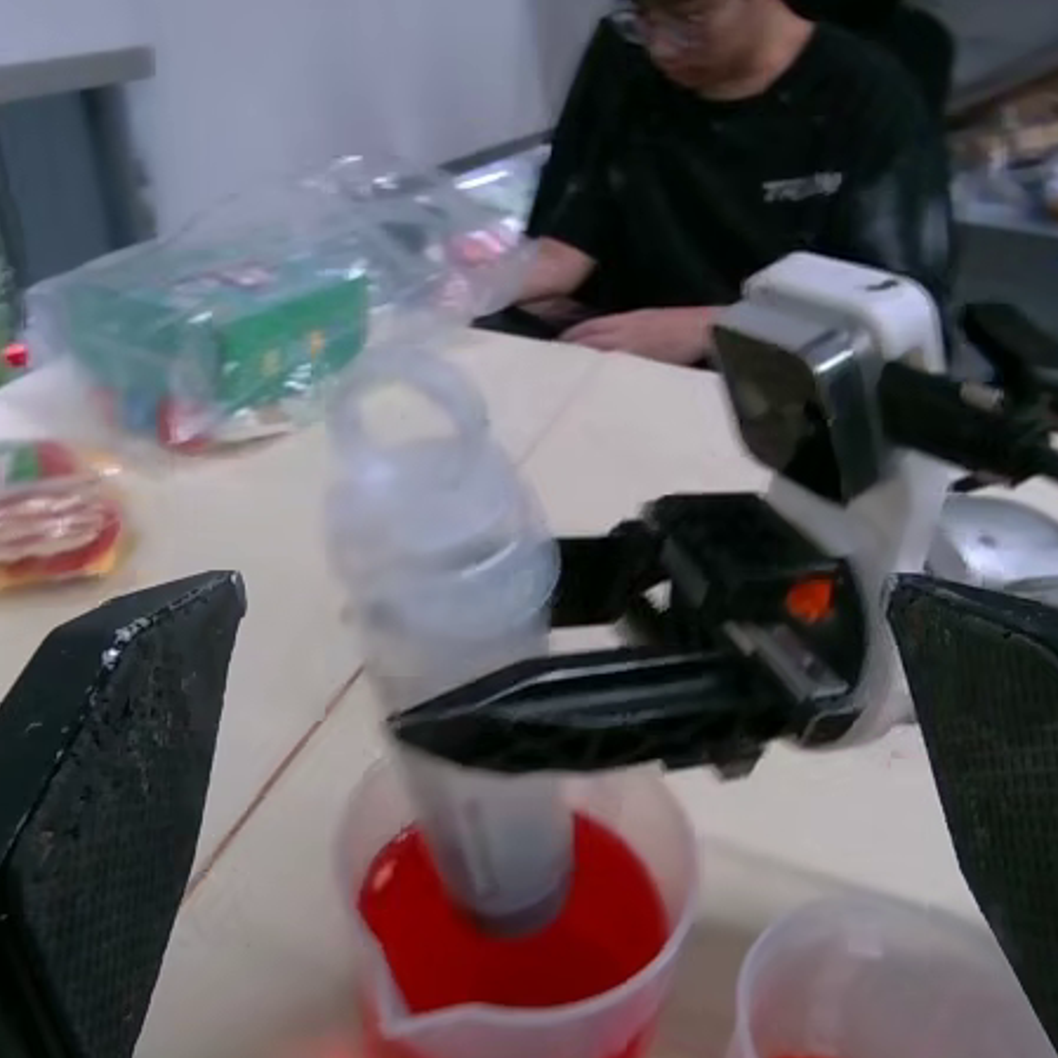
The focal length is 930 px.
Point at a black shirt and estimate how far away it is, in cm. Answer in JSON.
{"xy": [736, 154], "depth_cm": 102.9}
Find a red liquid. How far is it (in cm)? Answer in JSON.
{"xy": [503, 953], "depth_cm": 24.0}
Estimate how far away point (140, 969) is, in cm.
7.2
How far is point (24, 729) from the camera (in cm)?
6.6
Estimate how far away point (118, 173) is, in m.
0.936
